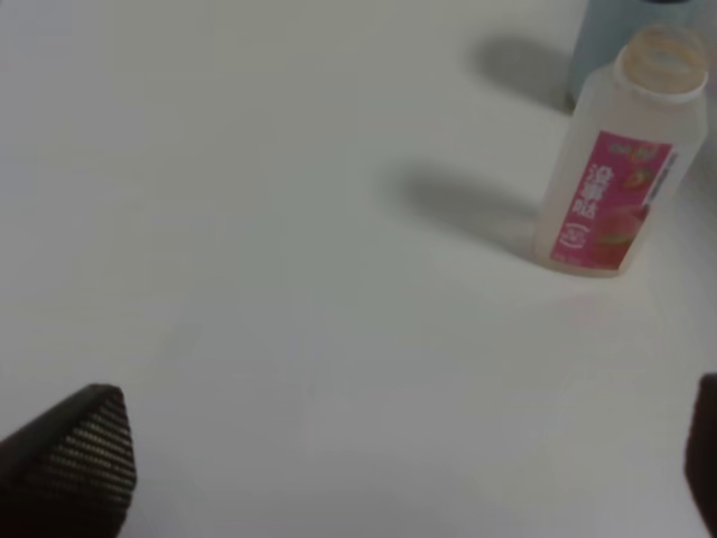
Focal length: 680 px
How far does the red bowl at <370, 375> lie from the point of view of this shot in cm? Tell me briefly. This photo doesn't show any red bowl.
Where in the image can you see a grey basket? The camera can't see the grey basket from here.
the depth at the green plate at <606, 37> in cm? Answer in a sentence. I'd need a view that shows the green plate, and this one doesn't.
How far away does the bottle at <611, 181> sit from the point where this was shot in cm? Tell me briefly. Around 33.7 cm.
How much distance separates the camera from the spot at pixel <345, 67> in cm? Tell me briefly. It's 51.7 cm away.
